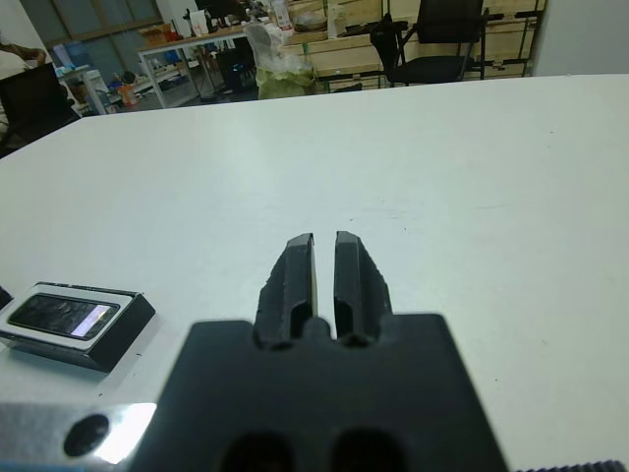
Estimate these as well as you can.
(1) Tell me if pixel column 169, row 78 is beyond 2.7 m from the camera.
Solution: Yes.
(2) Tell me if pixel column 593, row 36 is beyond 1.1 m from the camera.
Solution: Yes.
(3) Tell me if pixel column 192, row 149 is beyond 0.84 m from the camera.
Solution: No.
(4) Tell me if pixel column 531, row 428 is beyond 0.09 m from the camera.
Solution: Yes.
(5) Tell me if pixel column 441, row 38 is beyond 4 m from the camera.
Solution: No.
